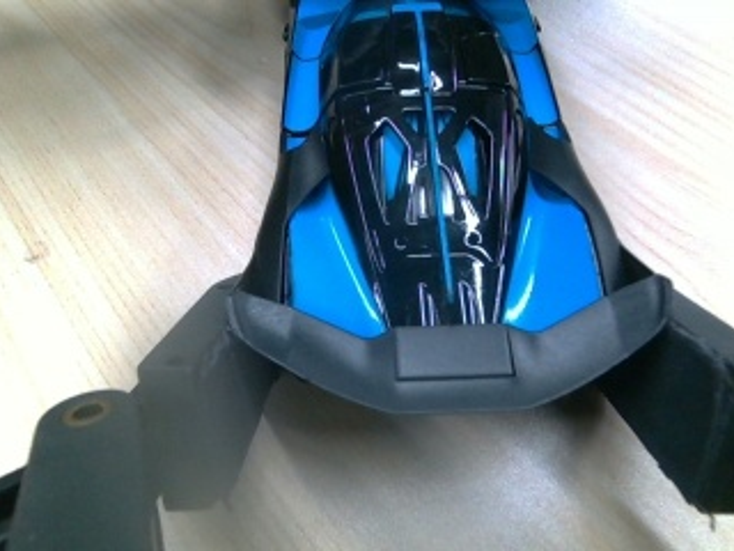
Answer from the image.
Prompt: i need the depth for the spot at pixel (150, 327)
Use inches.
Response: 4.5 inches

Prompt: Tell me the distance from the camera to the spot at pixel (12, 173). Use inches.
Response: 5.5 inches

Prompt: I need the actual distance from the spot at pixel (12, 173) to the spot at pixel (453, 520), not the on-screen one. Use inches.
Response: 5.6 inches

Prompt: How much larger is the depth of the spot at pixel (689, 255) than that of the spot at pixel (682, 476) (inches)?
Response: 1.9 inches

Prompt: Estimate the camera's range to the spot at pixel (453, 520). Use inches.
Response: 3.5 inches

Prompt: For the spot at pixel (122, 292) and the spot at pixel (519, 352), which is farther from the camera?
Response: the spot at pixel (122, 292)

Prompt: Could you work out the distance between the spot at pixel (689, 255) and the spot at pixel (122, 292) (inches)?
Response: 5.3 inches

